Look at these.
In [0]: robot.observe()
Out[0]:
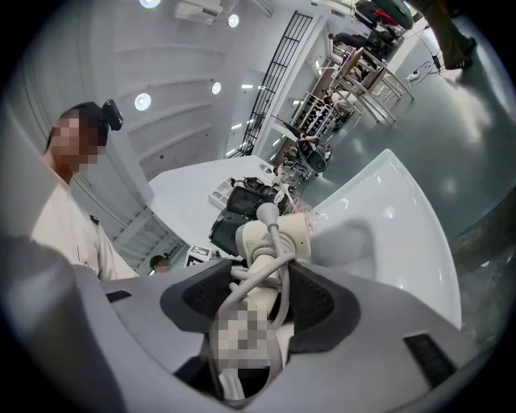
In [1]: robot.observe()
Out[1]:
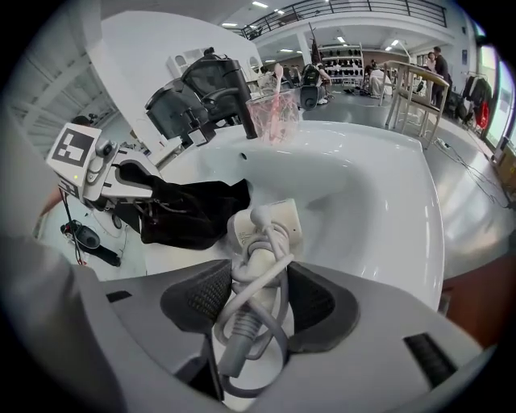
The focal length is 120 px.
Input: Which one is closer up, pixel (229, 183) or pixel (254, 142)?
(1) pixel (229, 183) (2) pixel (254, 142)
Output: 2
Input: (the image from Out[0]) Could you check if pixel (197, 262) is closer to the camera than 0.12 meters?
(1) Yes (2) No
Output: 2
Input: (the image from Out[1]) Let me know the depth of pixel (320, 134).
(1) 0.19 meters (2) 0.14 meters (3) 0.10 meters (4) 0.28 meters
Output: 1
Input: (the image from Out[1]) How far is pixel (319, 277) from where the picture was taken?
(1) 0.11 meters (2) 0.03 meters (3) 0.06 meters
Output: 3
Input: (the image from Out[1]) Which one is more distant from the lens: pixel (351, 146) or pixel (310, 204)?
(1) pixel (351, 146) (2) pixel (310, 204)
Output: 2
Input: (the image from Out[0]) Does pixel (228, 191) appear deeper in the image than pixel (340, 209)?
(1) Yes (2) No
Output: 1
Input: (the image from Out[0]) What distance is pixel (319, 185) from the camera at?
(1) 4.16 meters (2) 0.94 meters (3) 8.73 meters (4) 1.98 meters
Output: 4
